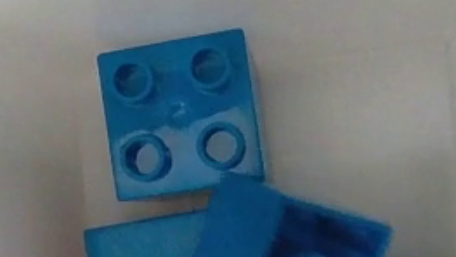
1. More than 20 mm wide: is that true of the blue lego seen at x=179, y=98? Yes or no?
Yes
